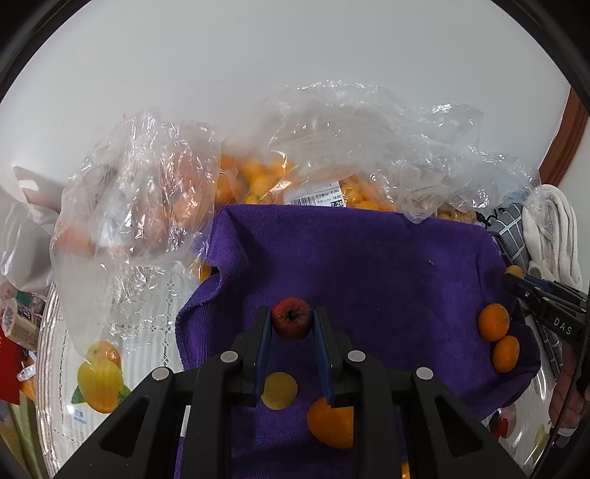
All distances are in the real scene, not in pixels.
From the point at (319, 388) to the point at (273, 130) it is nine inches.
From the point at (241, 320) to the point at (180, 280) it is three inches.
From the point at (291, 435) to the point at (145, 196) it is nine inches.
